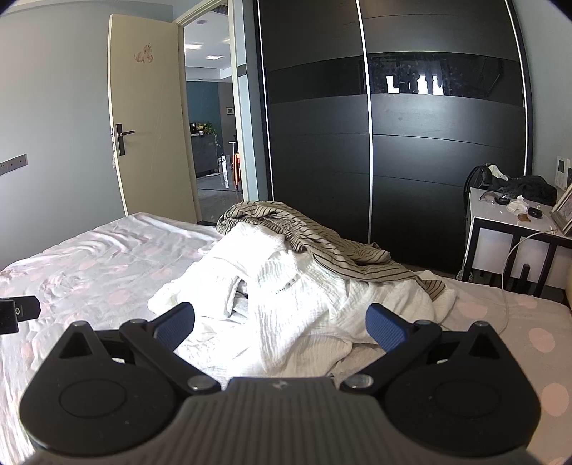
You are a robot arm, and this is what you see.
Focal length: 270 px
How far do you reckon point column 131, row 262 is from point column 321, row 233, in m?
Around 0.633 metres.

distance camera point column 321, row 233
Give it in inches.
I'd say 19.9 inches.

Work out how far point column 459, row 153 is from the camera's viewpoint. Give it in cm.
The depth is 107.9 centimetres.

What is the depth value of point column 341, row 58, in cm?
About 126.1 centimetres.

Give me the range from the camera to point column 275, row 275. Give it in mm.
About 454 millimetres from the camera.

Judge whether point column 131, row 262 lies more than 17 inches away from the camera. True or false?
True

